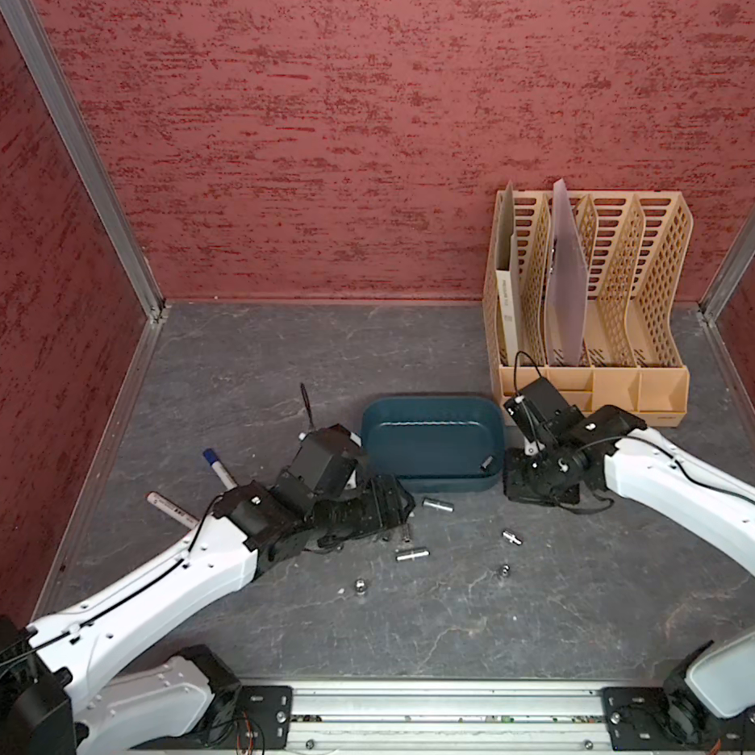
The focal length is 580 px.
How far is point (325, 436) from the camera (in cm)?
64.4
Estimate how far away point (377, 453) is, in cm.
102.0
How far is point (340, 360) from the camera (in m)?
1.137
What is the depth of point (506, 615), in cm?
84.0
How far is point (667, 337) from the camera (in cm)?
108.0
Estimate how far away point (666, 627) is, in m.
0.832
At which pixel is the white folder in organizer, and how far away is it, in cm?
(507, 290), 88.3 cm
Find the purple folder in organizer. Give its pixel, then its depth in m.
(564, 337), 1.171 m
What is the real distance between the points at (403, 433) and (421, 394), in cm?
9.1
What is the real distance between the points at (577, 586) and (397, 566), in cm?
26.9
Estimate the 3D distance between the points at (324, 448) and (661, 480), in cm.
33.2
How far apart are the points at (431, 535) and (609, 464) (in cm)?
41.1
